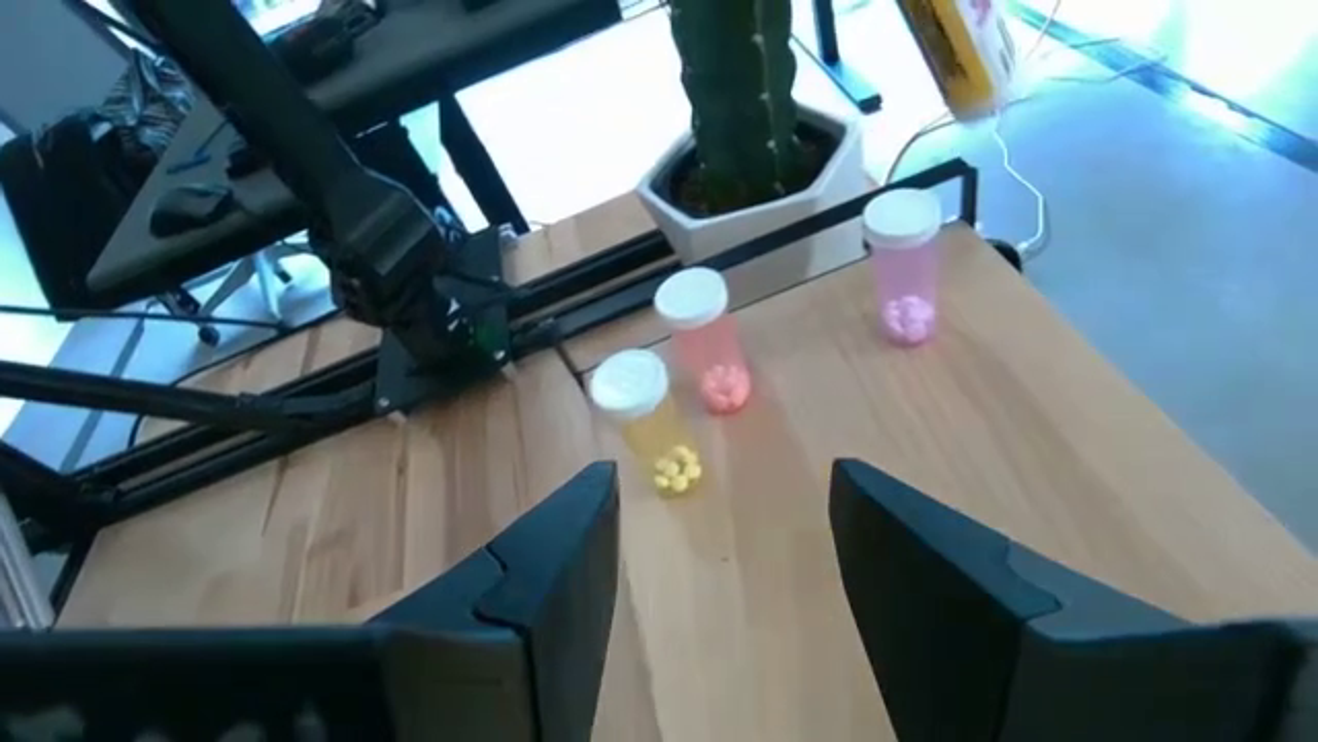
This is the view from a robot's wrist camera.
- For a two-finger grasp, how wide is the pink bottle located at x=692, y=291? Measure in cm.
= 2.4
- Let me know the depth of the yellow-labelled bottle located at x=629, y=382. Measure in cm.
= 22.7
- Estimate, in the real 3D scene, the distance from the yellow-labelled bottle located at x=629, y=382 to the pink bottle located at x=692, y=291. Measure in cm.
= 4.5
